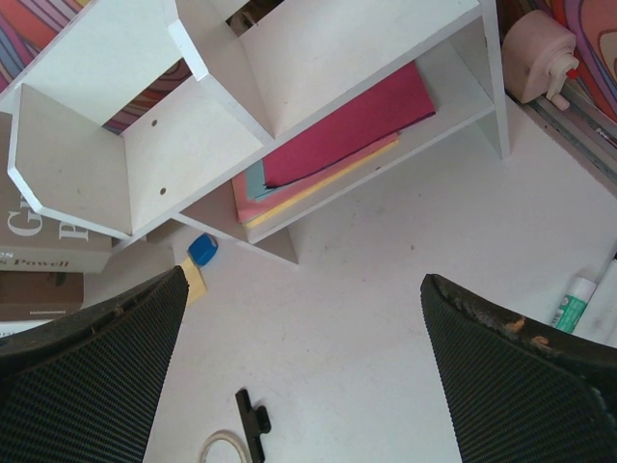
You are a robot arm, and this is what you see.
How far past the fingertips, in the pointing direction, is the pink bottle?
Something like 35.3 centimetres.
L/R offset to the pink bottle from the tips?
For the pink bottle: 25.6 centimetres to the right.
